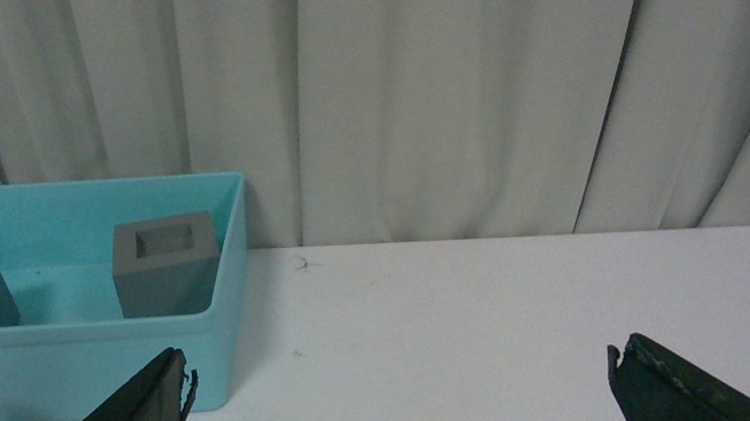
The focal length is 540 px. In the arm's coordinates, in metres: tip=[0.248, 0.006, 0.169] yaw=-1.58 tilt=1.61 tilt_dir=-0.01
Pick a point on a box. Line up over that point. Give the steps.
Box: pixel (50, 368)
Where the gripper would land: below the picture
Offset right in the picture ~ -0.215 m
Offset up in the picture ~ 0.206 m
Picture right, in the arm's axes = (cos(yaw), sin(yaw)) = (cos(-1.58), sin(-1.58)) = (-0.009, -1.000)
Picture up, in the arm's axes = (-sin(yaw), cos(yaw)) = (1.000, -0.009)
Move = offset right * picture right + offset up * picture up = -0.215 * (-0.009, -1.000) + 0.206 * (1.000, -0.009) = (0.208, 0.213) m
Target = tip + move = (0.248, 0.006) + (0.208, 0.213) = (0.456, 0.219) m
Length of the move = sqrt(0.208**2 + 0.213**2) = 0.298 m
Lined up before the move (within 0.02 m)? 0.298 >= 0.02, so no
